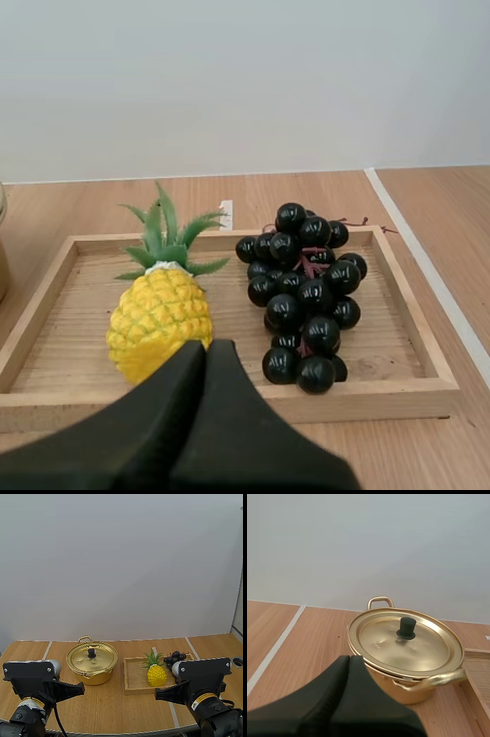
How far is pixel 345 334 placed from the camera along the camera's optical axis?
0.272 metres

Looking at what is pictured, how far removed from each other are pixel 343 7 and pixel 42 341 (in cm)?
37.4

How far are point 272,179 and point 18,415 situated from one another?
330 mm

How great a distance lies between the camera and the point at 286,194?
44.0 cm

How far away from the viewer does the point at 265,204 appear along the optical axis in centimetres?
42.5

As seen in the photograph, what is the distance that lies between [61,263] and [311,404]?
0.213 metres

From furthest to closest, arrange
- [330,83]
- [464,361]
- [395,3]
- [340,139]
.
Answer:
1. [340,139]
2. [330,83]
3. [395,3]
4. [464,361]

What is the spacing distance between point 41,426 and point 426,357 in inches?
8.72

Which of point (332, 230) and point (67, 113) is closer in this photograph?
point (332, 230)

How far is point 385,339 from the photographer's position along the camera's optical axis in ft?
0.873

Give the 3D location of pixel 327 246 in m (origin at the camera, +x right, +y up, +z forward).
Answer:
(0.056, -0.001, 0.280)

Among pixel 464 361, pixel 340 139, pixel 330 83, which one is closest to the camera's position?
pixel 464 361

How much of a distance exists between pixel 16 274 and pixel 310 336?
0.257 metres

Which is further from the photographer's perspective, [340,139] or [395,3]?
[340,139]

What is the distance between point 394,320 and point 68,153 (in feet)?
1.244

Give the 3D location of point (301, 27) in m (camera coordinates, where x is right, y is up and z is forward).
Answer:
(0.053, 0.205, 0.390)

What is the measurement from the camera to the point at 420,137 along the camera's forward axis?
0.456m

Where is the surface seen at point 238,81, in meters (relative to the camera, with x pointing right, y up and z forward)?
(-0.006, 0.165, 0.420)

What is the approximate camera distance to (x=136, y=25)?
1.273 ft

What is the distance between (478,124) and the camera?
0.449 m

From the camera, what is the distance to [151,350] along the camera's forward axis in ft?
0.689

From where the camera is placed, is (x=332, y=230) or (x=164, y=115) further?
(x=164, y=115)

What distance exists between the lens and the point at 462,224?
37.9cm
